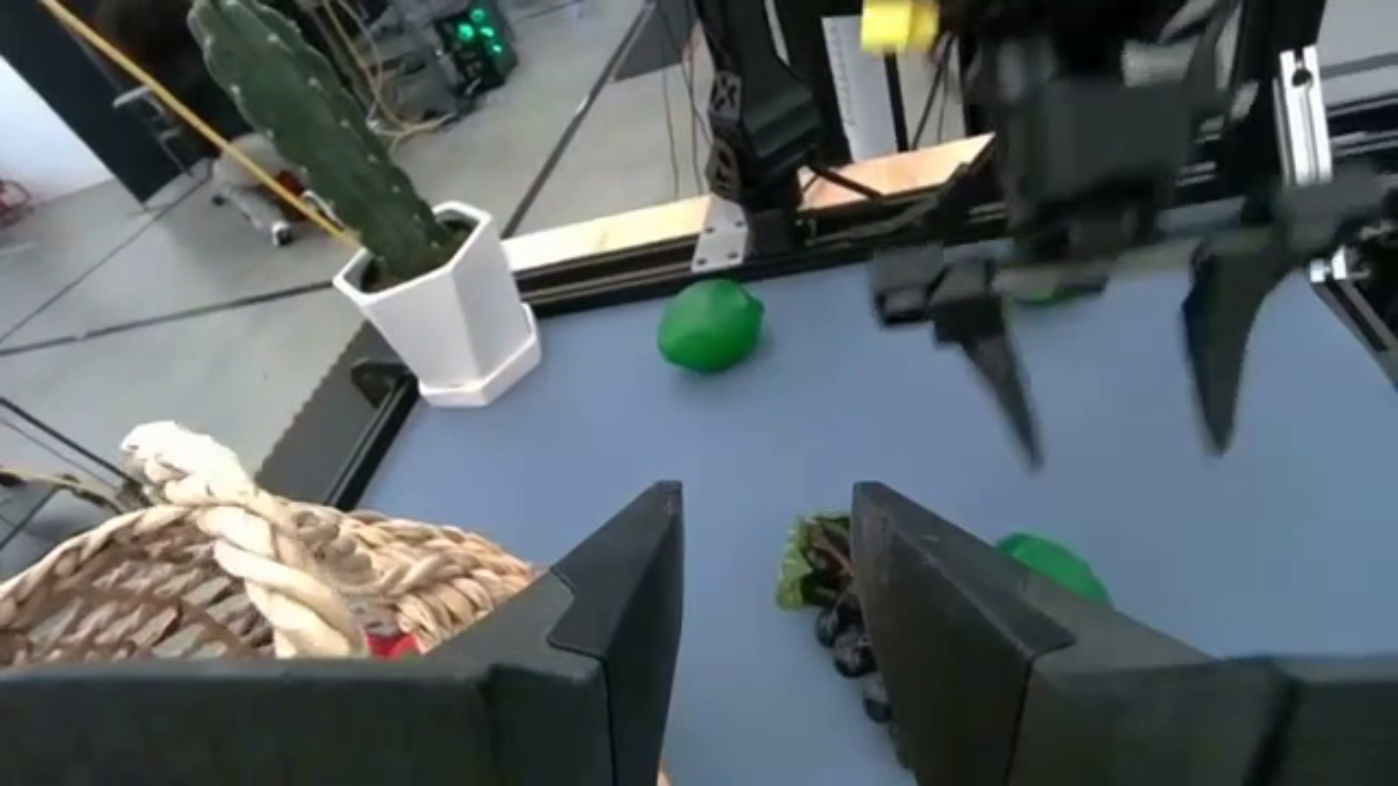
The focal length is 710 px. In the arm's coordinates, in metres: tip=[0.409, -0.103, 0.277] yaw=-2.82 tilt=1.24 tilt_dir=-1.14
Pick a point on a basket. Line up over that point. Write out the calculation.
Basket: pixel (127, 592)
Going straight down, the gripper lands: below the picture
Offset right in the picture ≈ -0.286 m
Offset up in the picture ≈ 0.097 m
Picture right, in the arm's axes = (cos(yaw), sin(yaw)) = (cos(-2.82), sin(-2.82)) = (-0.949, -0.316)
Picture up, in the arm's axes = (-sin(yaw), cos(yaw)) = (0.316, -0.949)
Move = offset right × picture right + offset up × picture up = -0.286 × (-0.949, -0.316) + 0.097 × (0.316, -0.949) = (0.302, -0.002) m
Goal = tip + move = (0.409, -0.103) + (0.302, -0.002) = (0.711, -0.105) m
Length of the move = √(0.302² + (-0.002)²) = 0.302 m
Already lined up (within 0.02 m)? 0.302 ≥ 0.02, so no
